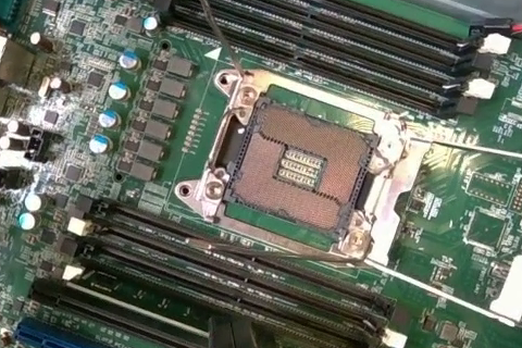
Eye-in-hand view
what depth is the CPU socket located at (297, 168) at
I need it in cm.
~20.3 centimetres

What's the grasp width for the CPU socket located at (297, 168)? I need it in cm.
~5.9 centimetres

